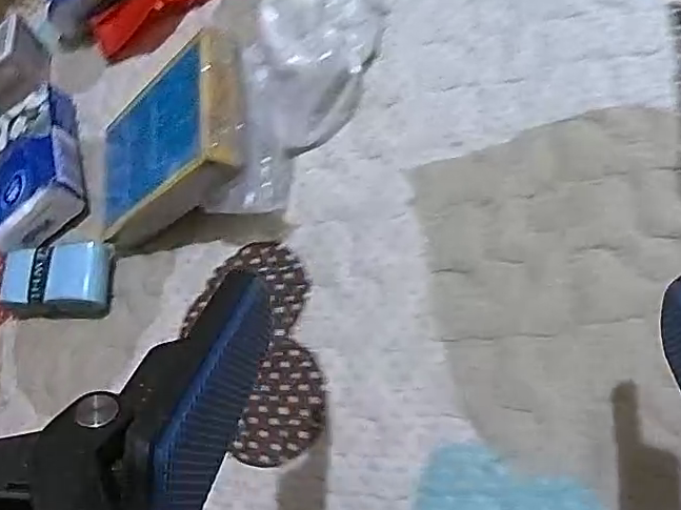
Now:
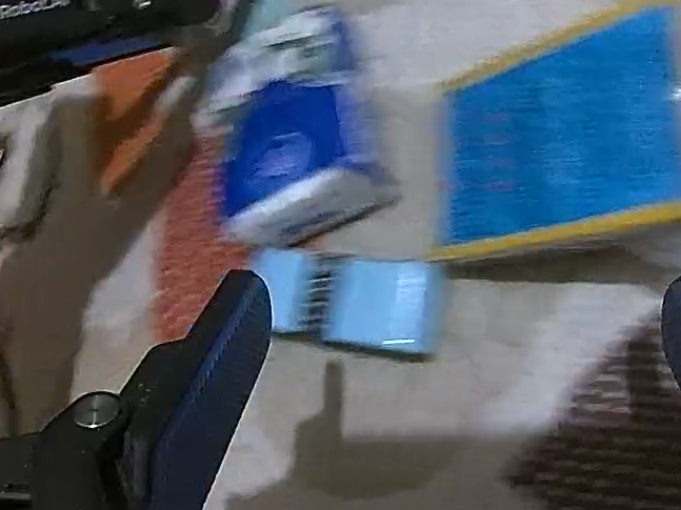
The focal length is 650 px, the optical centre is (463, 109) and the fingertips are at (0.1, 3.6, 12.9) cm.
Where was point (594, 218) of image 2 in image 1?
[163, 185]
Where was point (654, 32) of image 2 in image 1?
[194, 59]
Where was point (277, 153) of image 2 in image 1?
[14, 184]
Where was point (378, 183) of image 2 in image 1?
[75, 198]
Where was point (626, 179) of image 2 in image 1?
[176, 155]
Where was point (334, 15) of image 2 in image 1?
[53, 92]
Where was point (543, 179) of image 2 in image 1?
[145, 170]
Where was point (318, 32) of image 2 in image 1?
[41, 102]
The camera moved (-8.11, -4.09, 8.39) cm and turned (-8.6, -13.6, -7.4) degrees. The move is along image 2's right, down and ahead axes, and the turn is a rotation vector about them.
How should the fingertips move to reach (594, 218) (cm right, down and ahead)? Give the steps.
Same point in image 1: (163, 185)
Lens distortion: too large to triangulate
Estimated depth ~ 13.9 cm
Right of the camera = (x - centre x) * depth / focal length = (594 - 463) * 13.9 / 650 = 2.8 cm
Down from the camera = (y - centre y) * depth / focal length = (218 - 109) * 13.9 / 650 = 2.3 cm
Offset = (right, down, depth) - fingertips = (2.8, 2.3, 13.9) - (0.1, 3.6, 12.9) = (2.7, -1.3, 1.0) cm
Between the fingers? maybe
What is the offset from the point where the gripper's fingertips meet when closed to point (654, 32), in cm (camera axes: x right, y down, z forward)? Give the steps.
Same point in image 1: (194, 59)
Lens distortion: too large to triangulate
Estimated depth ~ 13.9 cm
Right of the camera = (x - centre x) * depth / focal length = (654 - 463) * 13.9 / 650 = 4.1 cm
Down from the camera = (y - centre y) * depth / focal length = (32 - 109) * 13.9 / 650 = -1.6 cm
Offset = (right, down, depth) - fingertips = (4.1, -1.6, 13.9) - (0.1, 3.6, 12.9) = (4.0, -5.2, 1.0) cm
Between the fingers? no
